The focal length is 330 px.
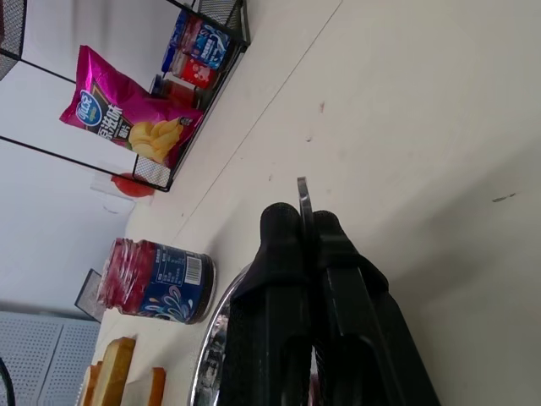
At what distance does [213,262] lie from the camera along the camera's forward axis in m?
0.294

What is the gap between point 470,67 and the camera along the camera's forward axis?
0.123 m

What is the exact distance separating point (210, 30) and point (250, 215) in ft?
0.948

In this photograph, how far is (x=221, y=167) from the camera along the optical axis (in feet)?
1.163

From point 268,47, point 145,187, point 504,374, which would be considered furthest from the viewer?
point 145,187

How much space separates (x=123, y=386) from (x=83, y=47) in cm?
45.4

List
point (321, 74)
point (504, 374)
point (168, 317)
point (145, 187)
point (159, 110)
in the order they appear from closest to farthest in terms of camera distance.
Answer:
1. point (504, 374)
2. point (321, 74)
3. point (168, 317)
4. point (159, 110)
5. point (145, 187)

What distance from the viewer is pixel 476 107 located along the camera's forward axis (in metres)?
0.116

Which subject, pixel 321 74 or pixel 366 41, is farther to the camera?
pixel 321 74

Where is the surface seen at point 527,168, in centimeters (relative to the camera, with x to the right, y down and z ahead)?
(7.5, -1.1, 9.6)

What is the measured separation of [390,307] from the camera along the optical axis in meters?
0.067

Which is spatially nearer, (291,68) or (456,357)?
(456,357)

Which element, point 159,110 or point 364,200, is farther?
point 159,110

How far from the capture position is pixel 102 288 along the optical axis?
253 mm

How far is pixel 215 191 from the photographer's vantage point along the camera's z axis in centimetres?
34.7

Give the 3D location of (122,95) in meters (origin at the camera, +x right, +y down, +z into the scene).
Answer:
(-0.206, -0.157, 0.475)

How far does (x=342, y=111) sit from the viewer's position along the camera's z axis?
0.618 ft

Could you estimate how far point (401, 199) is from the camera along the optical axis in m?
0.131

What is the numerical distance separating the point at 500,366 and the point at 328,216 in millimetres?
58

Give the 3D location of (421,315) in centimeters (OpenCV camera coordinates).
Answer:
(5.0, 3.6, 10.8)

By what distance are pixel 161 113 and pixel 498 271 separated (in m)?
0.481

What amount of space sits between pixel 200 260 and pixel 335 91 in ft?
0.545

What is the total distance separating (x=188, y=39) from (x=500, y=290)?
1.432 ft
